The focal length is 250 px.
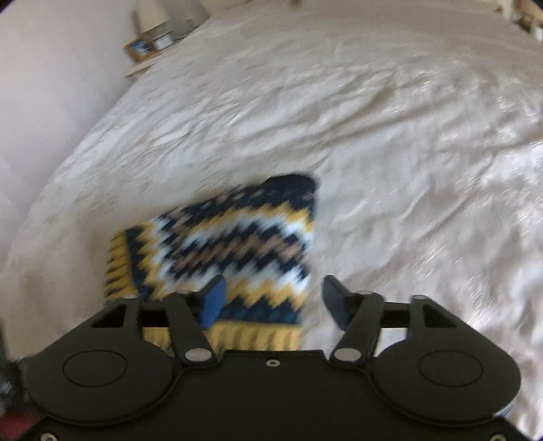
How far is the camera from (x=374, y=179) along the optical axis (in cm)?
26.6

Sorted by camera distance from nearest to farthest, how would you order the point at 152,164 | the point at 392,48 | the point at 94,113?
the point at 152,164 → the point at 392,48 → the point at 94,113

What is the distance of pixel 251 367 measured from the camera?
0.053 meters

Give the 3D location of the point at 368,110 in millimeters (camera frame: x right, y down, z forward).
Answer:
(141, -168, 332)

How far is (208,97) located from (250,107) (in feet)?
0.434

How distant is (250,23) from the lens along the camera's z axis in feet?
2.555

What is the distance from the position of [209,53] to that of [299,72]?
422mm

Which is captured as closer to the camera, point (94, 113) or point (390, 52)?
point (390, 52)

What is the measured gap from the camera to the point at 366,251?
0.736 feet

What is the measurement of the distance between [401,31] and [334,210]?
0.657 meters

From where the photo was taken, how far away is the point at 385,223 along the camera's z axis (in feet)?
0.768

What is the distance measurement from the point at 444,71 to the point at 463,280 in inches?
17.45

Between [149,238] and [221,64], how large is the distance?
548 millimetres

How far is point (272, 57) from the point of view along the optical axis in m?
0.516

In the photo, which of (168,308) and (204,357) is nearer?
(204,357)

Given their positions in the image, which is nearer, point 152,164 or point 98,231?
point 98,231

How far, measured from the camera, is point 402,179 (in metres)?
0.256

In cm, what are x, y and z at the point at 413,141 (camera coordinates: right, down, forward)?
(17.8, -10.4, 27.7)

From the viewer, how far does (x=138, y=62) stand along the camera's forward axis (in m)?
1.232

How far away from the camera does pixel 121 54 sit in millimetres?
1153

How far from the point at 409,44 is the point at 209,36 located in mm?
780

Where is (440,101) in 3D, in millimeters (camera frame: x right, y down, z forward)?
(269, -196, 307)

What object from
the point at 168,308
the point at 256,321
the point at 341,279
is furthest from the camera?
the point at 341,279
